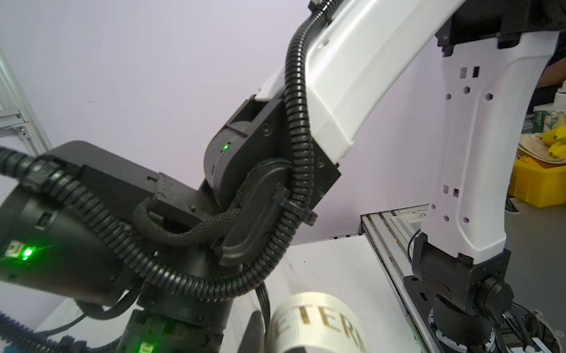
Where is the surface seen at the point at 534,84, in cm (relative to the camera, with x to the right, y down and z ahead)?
(19.7, -6.7, 20.6)

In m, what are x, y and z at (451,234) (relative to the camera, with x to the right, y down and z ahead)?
(0.176, 0.057, 0.268)

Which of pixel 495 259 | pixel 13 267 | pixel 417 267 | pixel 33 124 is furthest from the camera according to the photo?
pixel 33 124

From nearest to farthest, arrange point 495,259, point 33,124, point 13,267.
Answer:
1. point 13,267
2. point 495,259
3. point 33,124

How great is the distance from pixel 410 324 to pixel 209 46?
58.0 centimetres

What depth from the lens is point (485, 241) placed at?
9.93 inches

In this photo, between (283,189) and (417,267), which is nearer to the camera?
(283,189)

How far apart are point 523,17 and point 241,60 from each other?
1.437ft

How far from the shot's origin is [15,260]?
10.2cm

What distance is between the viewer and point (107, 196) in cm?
11.9

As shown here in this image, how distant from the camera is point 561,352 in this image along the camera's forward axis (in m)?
0.305

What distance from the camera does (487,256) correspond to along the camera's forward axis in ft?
0.845

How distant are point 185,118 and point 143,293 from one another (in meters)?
0.484

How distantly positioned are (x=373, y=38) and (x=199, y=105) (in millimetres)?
475

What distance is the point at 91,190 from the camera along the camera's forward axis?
11.6 cm

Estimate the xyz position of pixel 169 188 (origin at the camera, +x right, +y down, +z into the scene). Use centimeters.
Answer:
(-6.7, 0.7, 14.5)

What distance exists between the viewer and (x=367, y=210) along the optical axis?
0.635 metres

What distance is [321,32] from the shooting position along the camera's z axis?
14.5cm

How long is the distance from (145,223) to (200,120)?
0.477 meters

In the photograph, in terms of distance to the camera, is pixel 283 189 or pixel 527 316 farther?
pixel 527 316

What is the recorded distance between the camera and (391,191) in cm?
62.0

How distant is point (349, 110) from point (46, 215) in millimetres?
155

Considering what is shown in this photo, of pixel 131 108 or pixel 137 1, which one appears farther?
pixel 131 108
